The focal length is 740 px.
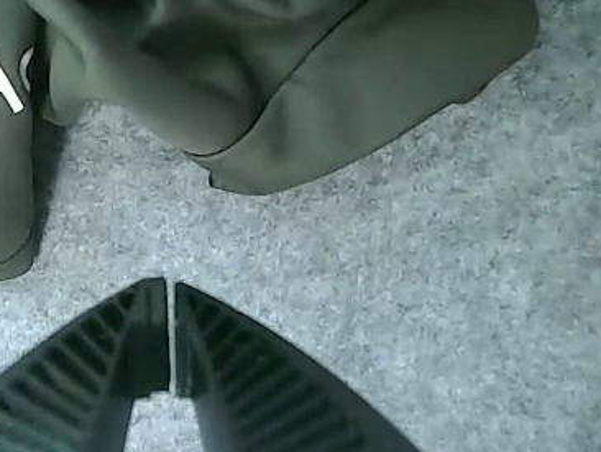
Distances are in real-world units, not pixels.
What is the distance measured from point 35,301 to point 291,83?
12.3cm

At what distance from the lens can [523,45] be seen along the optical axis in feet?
0.678

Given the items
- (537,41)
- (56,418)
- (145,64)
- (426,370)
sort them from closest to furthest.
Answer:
(56,418)
(145,64)
(537,41)
(426,370)

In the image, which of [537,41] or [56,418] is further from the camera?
[537,41]

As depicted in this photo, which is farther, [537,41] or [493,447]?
[493,447]

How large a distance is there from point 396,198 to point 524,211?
0.039 meters

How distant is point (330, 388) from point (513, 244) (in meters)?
0.152

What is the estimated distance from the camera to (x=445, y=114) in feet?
0.765

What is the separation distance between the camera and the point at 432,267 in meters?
0.246

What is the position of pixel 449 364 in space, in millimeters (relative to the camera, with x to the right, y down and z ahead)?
(48, 45, 255)

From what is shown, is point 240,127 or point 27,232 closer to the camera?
point 240,127

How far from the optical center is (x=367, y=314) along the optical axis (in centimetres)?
25.3

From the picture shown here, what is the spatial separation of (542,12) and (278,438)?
0.567 ft

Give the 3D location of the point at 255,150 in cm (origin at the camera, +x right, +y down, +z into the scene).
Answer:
(-1.2, -2.0, 19.1)

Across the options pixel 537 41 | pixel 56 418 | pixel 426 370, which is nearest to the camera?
pixel 56 418

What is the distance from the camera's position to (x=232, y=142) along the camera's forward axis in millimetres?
188

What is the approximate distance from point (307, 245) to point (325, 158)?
1.89 inches

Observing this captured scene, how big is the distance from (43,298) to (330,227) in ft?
0.338

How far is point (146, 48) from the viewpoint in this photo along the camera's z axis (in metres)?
0.183

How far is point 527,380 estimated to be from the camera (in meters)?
0.256

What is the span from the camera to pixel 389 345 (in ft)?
0.837

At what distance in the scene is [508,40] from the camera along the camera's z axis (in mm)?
205

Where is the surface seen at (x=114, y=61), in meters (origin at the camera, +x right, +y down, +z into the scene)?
(-0.043, -0.038, 0.168)
